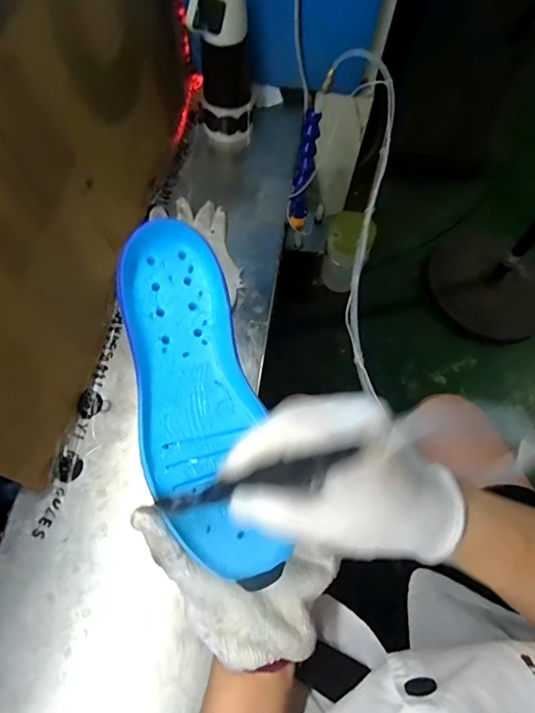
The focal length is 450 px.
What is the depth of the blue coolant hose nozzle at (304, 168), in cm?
65.0
